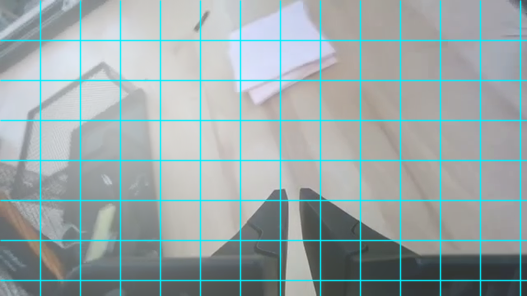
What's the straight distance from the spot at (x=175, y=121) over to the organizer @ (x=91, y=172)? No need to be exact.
It's about 81mm.
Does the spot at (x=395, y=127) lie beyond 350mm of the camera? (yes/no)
no
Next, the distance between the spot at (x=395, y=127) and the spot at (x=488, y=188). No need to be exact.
Roughly 58mm in a straight line.
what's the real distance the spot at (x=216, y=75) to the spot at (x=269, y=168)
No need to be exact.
Just about 118mm.
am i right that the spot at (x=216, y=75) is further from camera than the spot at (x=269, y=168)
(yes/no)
yes
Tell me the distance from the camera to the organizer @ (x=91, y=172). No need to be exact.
The organizer @ (x=91, y=172) sits about 213mm away.
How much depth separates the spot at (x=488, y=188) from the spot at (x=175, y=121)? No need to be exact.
It's 116mm farther away.
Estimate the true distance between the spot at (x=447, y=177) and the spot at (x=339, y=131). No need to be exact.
Somewhere around 68mm.
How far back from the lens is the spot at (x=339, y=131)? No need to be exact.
The spot at (x=339, y=131) sits about 184mm away.
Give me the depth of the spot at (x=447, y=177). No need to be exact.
It's about 146mm away.
